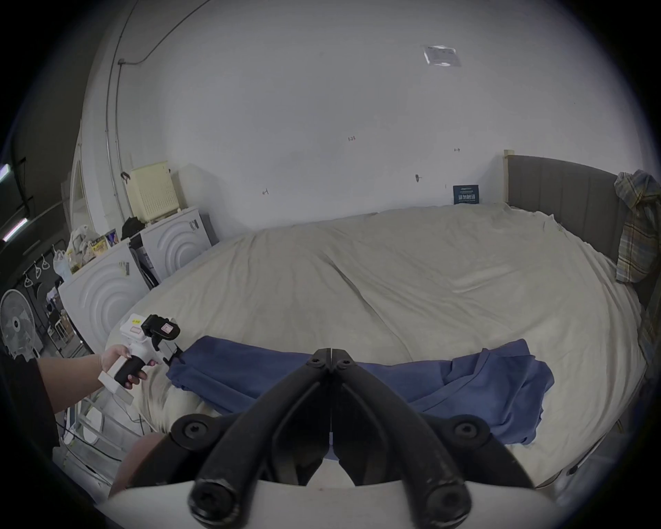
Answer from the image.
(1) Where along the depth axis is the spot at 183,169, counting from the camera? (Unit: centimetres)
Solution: 126.8 cm
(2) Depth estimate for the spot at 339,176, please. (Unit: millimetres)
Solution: 1090 mm
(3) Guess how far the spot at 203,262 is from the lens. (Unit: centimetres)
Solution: 93.8 cm
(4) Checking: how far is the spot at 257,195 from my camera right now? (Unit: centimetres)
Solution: 126.3 cm
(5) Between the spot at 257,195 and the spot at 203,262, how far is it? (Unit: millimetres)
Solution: 604 mm
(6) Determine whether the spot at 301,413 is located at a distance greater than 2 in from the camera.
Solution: Yes
